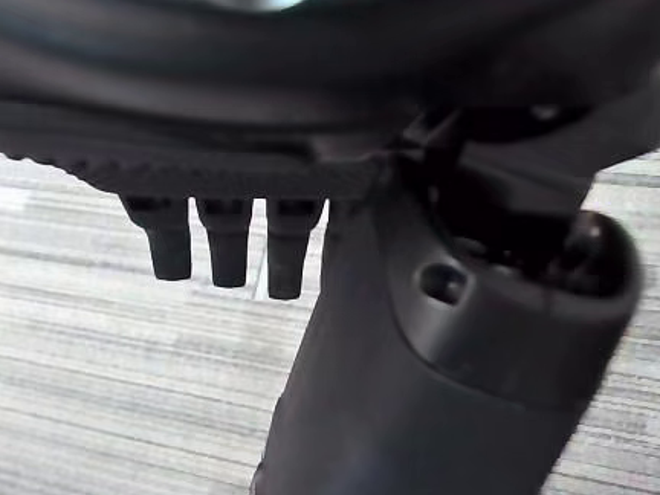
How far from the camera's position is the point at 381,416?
0.072 meters

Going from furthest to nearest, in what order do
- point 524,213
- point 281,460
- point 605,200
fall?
1. point 605,200
2. point 281,460
3. point 524,213

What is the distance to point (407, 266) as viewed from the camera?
68 mm

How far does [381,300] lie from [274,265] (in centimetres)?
8.1

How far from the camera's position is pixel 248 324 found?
1.878 feet

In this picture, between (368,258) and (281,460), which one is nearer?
(368,258)

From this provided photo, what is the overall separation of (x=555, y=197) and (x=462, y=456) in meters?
0.040

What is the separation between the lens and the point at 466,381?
6.5cm

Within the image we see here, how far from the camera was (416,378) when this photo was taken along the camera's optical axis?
0.067m

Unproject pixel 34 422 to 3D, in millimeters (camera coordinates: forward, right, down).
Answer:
(537, -379, 224)

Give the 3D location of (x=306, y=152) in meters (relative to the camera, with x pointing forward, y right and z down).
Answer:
(0.060, -0.003, -0.012)

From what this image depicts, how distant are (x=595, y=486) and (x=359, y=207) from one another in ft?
1.875

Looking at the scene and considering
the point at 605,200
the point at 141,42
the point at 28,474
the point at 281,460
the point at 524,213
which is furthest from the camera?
the point at 605,200

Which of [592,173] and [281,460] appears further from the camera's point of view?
[281,460]

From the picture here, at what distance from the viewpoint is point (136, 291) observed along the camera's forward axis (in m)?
0.603

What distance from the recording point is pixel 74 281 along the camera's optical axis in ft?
2.022

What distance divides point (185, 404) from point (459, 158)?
549 millimetres

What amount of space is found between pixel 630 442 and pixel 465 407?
0.578 meters

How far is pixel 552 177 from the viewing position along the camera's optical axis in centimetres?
6.6

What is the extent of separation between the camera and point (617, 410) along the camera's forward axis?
0.532 meters

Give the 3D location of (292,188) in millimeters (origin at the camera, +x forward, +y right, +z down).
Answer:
(72, -6, -9)

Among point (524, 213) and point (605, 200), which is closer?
point (524, 213)

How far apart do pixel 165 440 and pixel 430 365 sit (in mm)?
546
